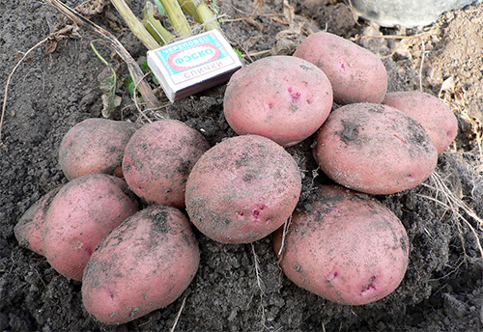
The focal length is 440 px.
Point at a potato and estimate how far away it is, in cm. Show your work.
Location: (344, 248)
Endpoints: (273, 236), (408, 258)
Span in the image = √((408 − 273)² + (258 − 236)²) = 137 px
Physical span ≈ 7.1 cm
Distance = focal length × physical span ÷ span in the image = 440 × 7.1 ÷ 137 = 22.8 cm
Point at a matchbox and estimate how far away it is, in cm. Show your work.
Location: (193, 64)
Endpoints: (155, 74), (236, 53)
Span in the image = √((236 − 155)² + (74 − 53)²) = 84 px
Physical span ≈ 5.5 cm
Distance = focal length × physical span ÷ span in the image = 440 × 5.5 ÷ 84 = 28.8 cm
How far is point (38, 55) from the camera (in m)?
0.359
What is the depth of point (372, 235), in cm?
22.9
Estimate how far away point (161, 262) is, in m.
0.223
